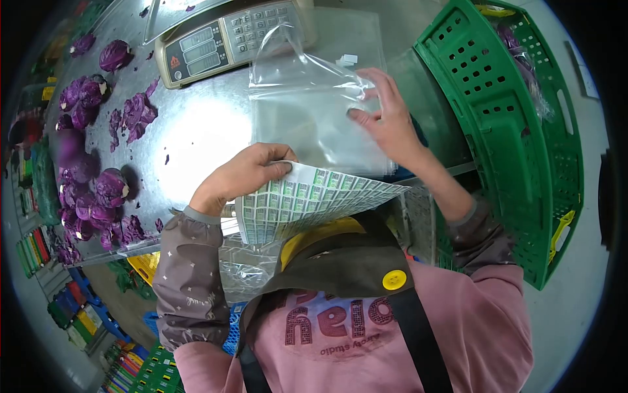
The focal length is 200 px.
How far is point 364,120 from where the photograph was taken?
0.220 m

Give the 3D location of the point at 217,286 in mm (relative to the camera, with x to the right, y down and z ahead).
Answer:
(-127, 120, 242)

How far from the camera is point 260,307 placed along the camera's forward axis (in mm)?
235

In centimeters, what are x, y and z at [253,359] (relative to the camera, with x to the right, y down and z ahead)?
(-6.0, 17.4, 16.5)

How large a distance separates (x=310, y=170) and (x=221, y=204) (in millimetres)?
125

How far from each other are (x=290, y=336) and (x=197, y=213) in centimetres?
17.2

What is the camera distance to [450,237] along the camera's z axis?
253mm

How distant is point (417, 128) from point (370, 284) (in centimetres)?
33.3

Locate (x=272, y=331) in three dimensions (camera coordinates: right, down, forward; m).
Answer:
(-0.042, 0.153, 0.198)

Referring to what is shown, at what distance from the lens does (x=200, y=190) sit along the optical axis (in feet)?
0.680

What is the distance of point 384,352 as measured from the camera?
0.438 feet

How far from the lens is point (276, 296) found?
0.798 feet

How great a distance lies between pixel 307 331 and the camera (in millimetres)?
182

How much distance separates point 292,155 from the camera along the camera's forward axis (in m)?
0.268

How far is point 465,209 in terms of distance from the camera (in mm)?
218
